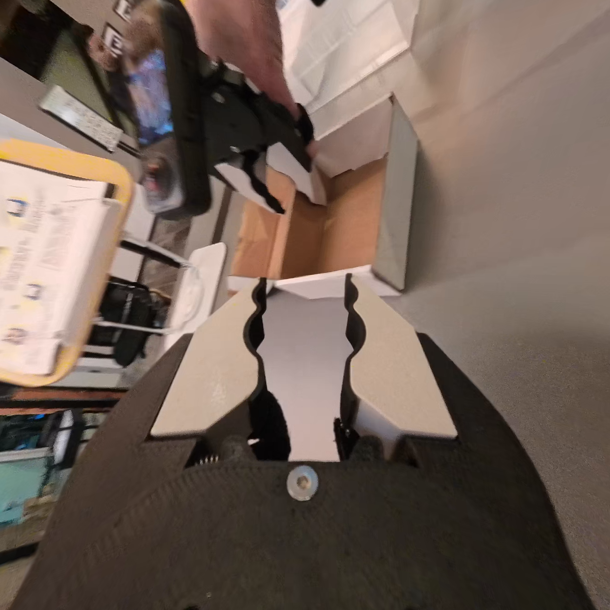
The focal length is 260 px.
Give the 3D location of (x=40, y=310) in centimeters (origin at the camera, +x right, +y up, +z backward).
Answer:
(-36.5, -0.8, -35.3)

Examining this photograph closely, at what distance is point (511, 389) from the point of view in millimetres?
152

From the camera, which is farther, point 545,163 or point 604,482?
point 545,163

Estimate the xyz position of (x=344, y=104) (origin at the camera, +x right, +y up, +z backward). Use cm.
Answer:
(5.2, 25.9, -33.1)

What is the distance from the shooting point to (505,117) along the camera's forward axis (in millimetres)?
192

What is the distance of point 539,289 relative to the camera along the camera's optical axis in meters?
0.154

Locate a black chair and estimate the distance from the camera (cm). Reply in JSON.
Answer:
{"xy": [137, 310], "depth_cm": 165.5}

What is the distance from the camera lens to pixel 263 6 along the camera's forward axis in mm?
164

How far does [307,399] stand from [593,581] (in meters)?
0.191

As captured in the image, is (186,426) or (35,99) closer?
(186,426)

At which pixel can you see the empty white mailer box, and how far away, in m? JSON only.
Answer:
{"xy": [333, 227], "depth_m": 0.285}

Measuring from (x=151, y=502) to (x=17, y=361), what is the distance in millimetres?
467

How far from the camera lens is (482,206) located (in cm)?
18.7

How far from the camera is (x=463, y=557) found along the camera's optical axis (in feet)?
0.133

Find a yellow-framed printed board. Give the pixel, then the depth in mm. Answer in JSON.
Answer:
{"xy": [49, 264], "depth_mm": 362}

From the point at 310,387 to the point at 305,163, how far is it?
0.209 m

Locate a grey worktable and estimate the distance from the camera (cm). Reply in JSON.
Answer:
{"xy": [495, 231], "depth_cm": 17.8}

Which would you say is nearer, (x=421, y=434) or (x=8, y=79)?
(x=421, y=434)

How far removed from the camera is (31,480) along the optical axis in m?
3.356

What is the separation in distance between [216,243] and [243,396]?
1.591 ft

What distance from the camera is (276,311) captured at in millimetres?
321
